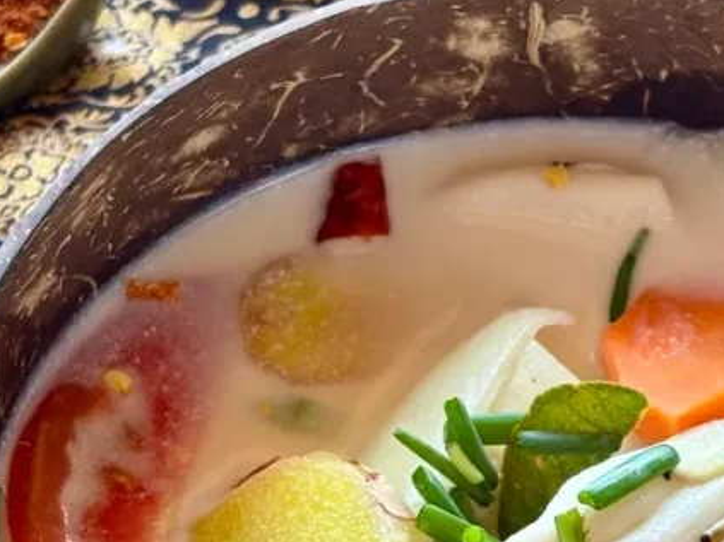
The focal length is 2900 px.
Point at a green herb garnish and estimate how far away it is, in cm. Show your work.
Position in the image: (562, 464)
Opposite edges: (500, 532), (618, 385)
Size in the image = √((618 - 500)² + (532 - 385)²) = 189 px
Physical size ≈ 2.1 cm
Depth = focal length · physical size / size in the image = 2900 · 2.1 / 189 = 32.2 cm
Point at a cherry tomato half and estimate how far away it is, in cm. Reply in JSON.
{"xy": [106, 459], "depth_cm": 32.5}
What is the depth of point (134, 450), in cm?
32.8
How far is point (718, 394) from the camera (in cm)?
32.7
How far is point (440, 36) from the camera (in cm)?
33.7
